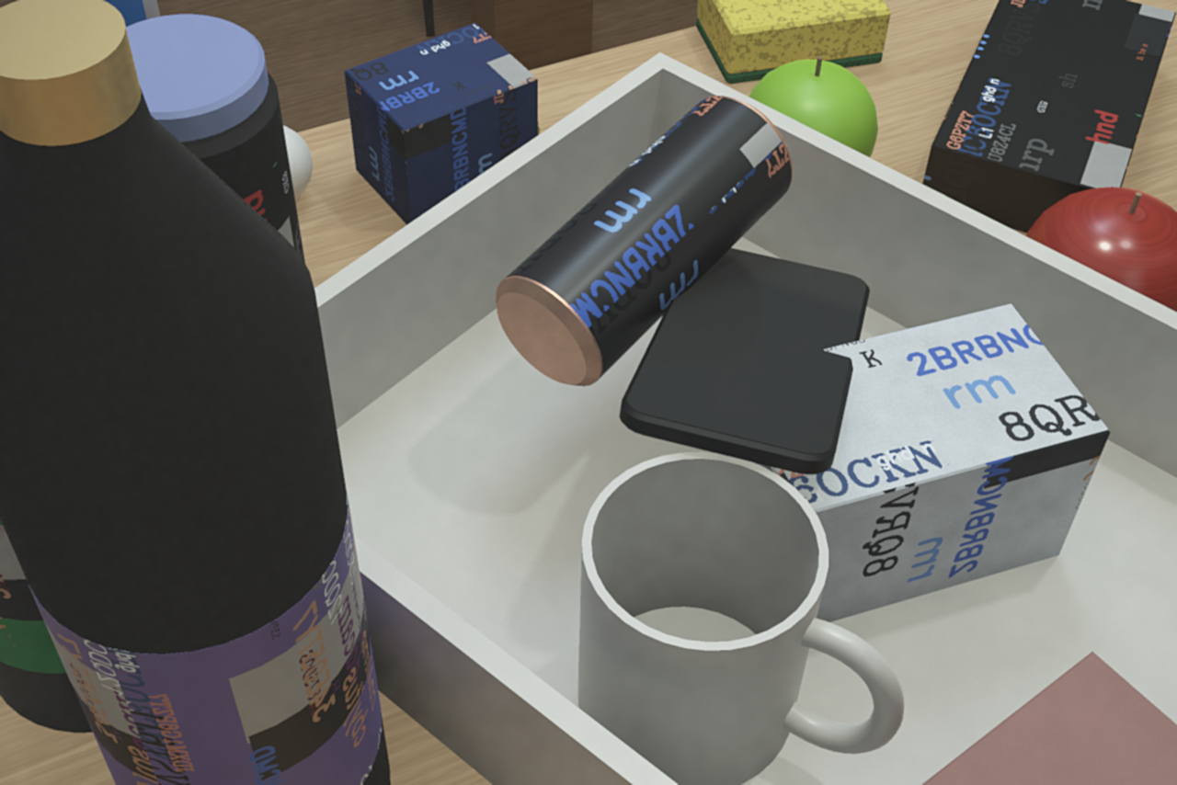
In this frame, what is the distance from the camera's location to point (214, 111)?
0.58 m

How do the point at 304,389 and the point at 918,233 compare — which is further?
the point at 918,233

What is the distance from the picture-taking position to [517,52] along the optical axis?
2262 mm

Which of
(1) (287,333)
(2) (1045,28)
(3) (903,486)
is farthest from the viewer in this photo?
(2) (1045,28)

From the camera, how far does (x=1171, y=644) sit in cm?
57.1

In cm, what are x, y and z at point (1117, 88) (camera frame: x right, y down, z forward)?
(26.7, -15.4, 75.7)

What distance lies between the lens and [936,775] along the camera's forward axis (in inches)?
17.80

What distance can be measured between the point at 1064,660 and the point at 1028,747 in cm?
11.6

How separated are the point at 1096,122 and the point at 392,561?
1.347ft

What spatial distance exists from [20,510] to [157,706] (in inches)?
3.09

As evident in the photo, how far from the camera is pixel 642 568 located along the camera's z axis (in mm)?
549

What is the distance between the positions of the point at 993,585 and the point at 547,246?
22.0cm

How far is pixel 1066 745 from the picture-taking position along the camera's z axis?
0.46 meters

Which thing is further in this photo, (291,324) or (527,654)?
(527,654)

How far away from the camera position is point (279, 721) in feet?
1.38

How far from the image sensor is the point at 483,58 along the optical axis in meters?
0.72

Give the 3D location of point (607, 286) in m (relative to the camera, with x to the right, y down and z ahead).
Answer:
(0.007, -0.040, 0.561)
